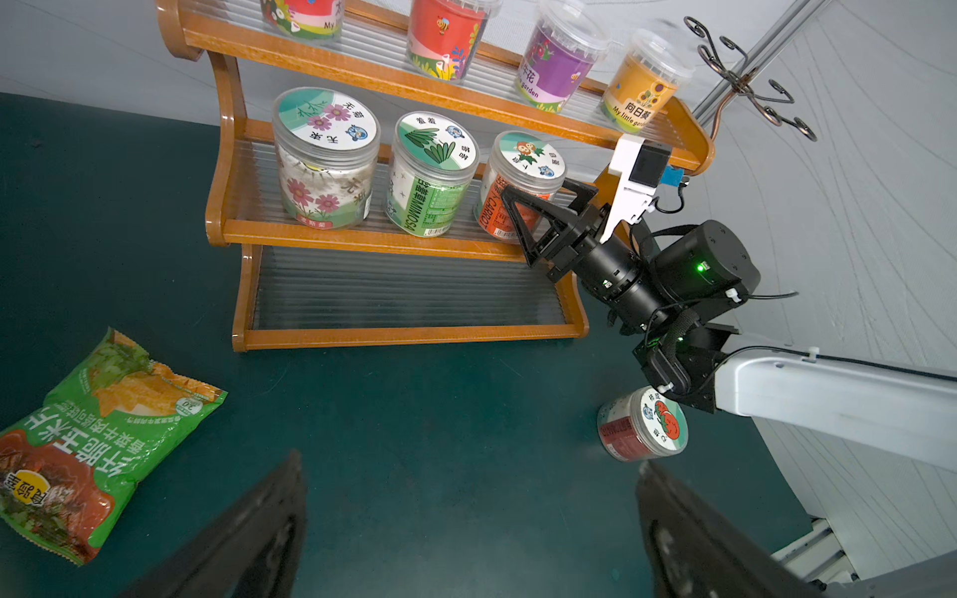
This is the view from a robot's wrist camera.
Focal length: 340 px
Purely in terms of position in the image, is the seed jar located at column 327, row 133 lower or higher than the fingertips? Higher.
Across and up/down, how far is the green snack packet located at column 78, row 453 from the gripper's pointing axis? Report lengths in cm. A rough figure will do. 32 centimeters left; 15 centimeters down.
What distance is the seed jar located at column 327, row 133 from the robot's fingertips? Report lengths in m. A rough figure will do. 0.27 meters.
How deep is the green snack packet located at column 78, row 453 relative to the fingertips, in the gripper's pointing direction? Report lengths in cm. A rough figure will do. 12 centimeters.
